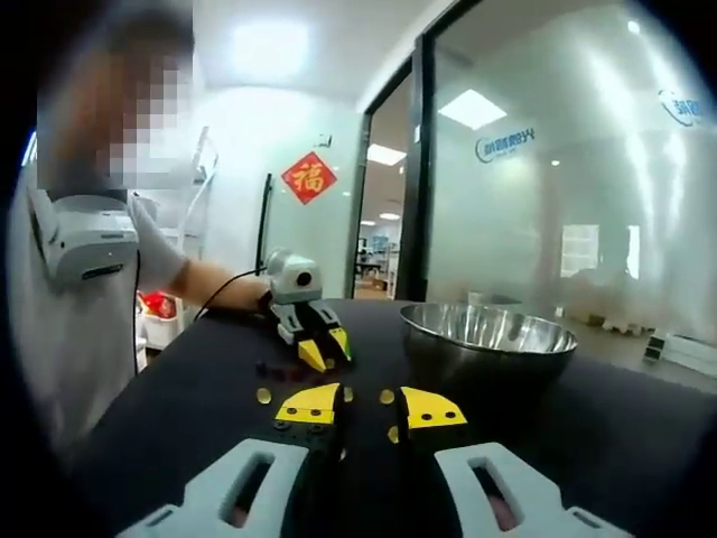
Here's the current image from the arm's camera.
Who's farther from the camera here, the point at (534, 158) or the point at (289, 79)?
point at (289, 79)
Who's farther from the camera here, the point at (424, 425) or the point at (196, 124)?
point at (196, 124)
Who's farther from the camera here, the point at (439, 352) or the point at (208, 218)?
point at (208, 218)
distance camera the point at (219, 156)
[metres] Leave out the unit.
1.64
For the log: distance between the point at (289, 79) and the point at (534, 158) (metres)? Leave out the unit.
2.22
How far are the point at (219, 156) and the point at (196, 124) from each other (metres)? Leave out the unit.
0.53
